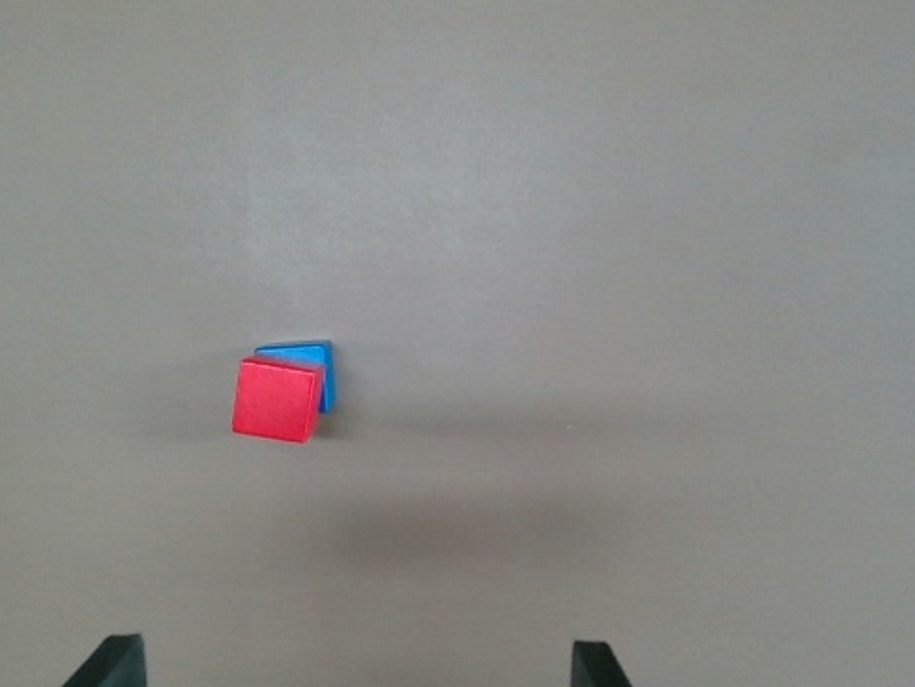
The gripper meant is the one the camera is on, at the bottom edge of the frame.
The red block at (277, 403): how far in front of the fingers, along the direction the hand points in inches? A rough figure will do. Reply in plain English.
Along the gripper's pointing direction, the red block at (277, 403) lies ahead of the fingertips by 12 in.
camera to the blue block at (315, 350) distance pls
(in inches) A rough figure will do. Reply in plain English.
The depth of the blue block at (315, 350) is 20 in.
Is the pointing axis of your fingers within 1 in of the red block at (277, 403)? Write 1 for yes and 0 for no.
0
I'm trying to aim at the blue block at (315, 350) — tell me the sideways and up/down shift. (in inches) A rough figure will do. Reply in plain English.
In the plane at right angles to the fingers, the tool must move to align with the blue block at (315, 350) by 2 in to the left and 2 in up.
